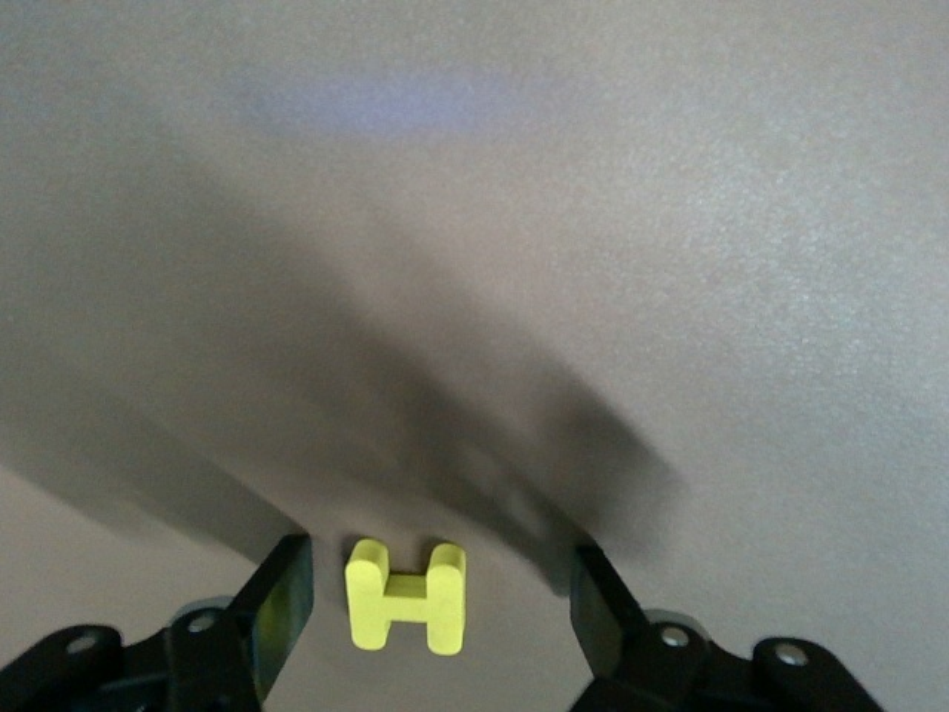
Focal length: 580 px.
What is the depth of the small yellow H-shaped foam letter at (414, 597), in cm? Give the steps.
Real span ≈ 2.9 cm
Edges: (347, 593), (464, 600)
Span in pixels = √((464 - 347)² + (600 - 593)²) = 117 px
Distance = focal length × real span / span in pixels = 580 × 2.9 / 117 = 14.4 cm
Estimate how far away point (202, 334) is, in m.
0.124
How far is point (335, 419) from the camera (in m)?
0.131
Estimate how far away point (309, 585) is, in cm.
15.0
